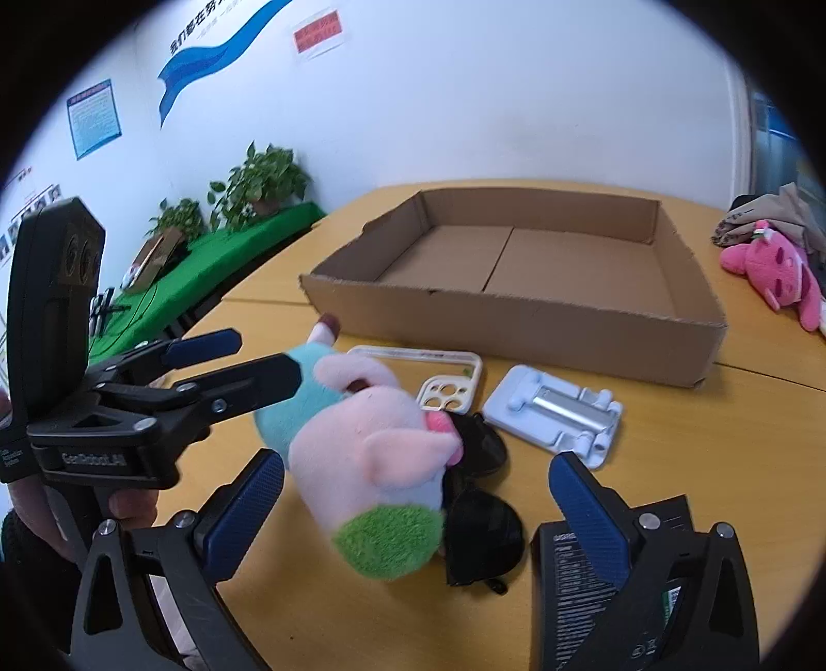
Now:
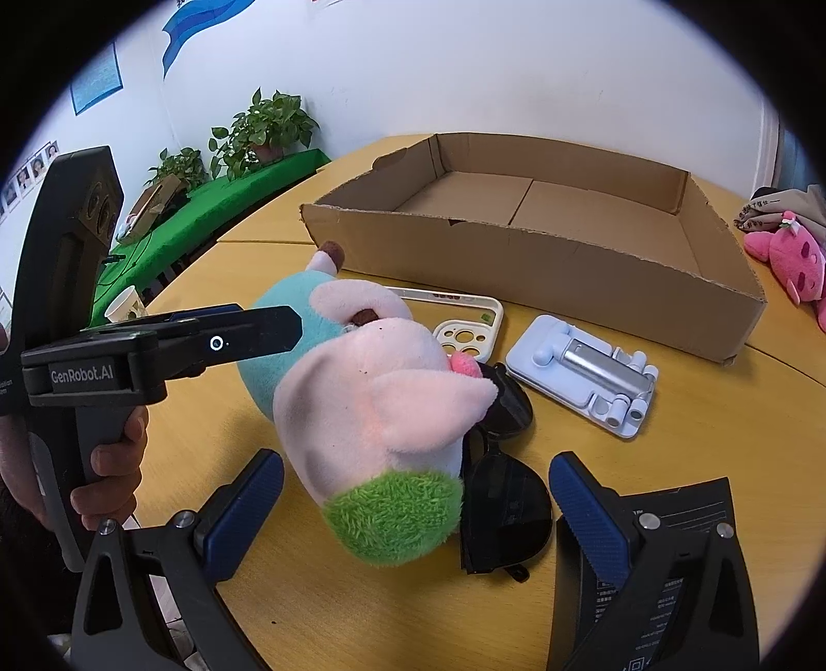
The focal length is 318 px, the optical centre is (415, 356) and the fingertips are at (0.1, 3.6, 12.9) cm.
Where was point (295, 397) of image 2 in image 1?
[305, 451]
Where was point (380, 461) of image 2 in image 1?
[373, 498]
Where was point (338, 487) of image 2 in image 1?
[342, 518]
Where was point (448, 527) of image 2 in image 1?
[431, 547]
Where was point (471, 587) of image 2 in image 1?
[457, 600]
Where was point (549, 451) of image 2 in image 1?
[524, 484]
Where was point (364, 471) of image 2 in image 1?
[362, 505]
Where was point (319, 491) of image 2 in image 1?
[327, 522]
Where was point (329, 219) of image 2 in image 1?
[325, 289]
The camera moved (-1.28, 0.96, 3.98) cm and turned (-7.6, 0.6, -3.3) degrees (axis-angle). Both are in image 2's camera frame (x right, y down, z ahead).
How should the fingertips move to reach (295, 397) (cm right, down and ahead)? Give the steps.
Same point in image 1: (305, 451)
Lens distortion: small
Without the rotation = (305, 451) rotated by (7.6, -0.6, 3.3) degrees = (300, 401)
Shift in x = 300 - 295 = 5 px, too small to triangulate
Estimated depth ~ 12.8 cm
Right of the camera ~ -5.1 cm
Down from the camera ~ 1.7 cm
From the fingertips = (right, down, depth) - fingertips = (-5.1, 1.7, 12.8) - (0.1, 3.6, 12.9) = (-5.2, -1.9, -0.1) cm
Would closing now pinch that exact spot? no
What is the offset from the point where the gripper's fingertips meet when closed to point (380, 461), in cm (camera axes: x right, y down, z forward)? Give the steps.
Same point in image 1: (373, 498)
Lens distortion: too large to triangulate
Estimated depth ~ 11.2 cm
Right of the camera ~ -1.3 cm
Down from the camera ~ 3.9 cm
From the fingertips = (right, down, depth) - fingertips = (-1.3, 3.9, 11.2) - (0.1, 3.6, 12.9) = (-1.4, 0.3, -1.7) cm
Would closing now pinch that exact spot? yes
